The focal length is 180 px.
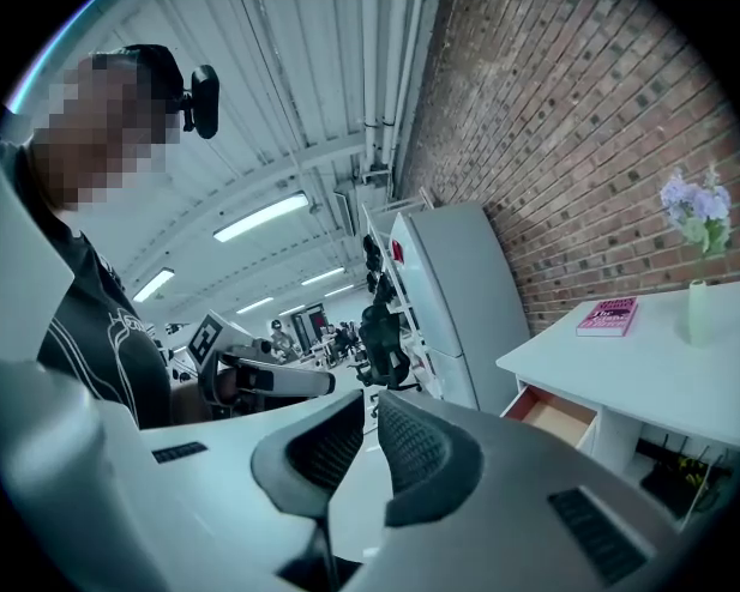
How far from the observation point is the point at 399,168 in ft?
6.610

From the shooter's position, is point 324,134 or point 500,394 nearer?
point 500,394

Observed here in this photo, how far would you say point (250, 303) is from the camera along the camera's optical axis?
3837 millimetres

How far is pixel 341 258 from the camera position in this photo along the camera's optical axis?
3.933 metres

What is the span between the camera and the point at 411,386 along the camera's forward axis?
206.4 centimetres

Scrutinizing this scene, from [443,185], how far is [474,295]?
1086 mm

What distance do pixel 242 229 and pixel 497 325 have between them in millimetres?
2693

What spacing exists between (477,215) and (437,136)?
819 millimetres

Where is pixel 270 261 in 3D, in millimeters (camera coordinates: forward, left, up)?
(3498, 2076, 720)

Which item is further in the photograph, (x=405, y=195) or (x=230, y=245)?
(x=230, y=245)

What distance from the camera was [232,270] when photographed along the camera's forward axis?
3.239m

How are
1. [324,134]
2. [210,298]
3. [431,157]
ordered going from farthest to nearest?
[210,298]
[324,134]
[431,157]

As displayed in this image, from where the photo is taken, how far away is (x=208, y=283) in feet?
10.519

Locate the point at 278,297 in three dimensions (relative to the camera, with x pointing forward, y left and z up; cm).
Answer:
(392.8, 209.5, -3.6)

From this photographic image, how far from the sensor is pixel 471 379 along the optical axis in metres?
0.896

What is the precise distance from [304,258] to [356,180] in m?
2.232

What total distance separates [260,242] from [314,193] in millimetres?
1386

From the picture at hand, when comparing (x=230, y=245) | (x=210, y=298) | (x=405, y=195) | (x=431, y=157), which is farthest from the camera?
(x=210, y=298)

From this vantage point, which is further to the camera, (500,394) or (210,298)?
(210,298)

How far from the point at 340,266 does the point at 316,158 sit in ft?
8.144

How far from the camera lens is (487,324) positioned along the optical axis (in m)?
0.932

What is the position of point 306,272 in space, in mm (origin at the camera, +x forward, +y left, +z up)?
(3902, 1410, 522)

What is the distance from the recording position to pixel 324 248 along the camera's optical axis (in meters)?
3.879
